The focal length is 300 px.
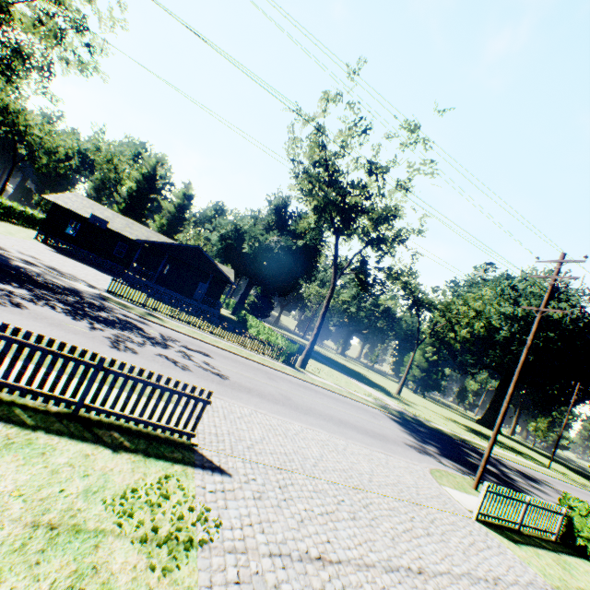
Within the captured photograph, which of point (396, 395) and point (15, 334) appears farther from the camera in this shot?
point (396, 395)

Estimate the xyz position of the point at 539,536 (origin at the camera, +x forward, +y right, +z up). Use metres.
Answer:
(11.47, 9.52, -9.37)

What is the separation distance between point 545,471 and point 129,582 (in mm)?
45644

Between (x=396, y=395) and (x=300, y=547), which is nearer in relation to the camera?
(x=300, y=547)

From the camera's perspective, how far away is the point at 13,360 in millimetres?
5555

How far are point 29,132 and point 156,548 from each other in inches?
3195

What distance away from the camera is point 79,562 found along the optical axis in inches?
134

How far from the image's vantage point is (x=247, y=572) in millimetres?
4254

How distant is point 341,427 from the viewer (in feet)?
45.2

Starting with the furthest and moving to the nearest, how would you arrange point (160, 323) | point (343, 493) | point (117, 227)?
point (117, 227)
point (160, 323)
point (343, 493)

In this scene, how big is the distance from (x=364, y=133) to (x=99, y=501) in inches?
967

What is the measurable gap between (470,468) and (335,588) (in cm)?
1737

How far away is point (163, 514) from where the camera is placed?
4555mm

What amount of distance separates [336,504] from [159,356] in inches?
334

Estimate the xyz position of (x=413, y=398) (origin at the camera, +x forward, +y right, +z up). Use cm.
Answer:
(5353, 2150, -1882)

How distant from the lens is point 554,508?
1173cm

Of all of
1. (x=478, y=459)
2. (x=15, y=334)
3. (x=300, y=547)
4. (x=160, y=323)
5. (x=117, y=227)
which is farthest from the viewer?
(x=117, y=227)

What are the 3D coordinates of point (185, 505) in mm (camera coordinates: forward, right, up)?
(4945, -1831, -3531)

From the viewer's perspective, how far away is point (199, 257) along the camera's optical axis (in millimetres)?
32219

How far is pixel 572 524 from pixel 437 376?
205 ft

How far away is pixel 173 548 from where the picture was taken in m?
4.10

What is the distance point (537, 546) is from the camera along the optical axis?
10344 mm

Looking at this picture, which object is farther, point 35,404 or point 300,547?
point 35,404
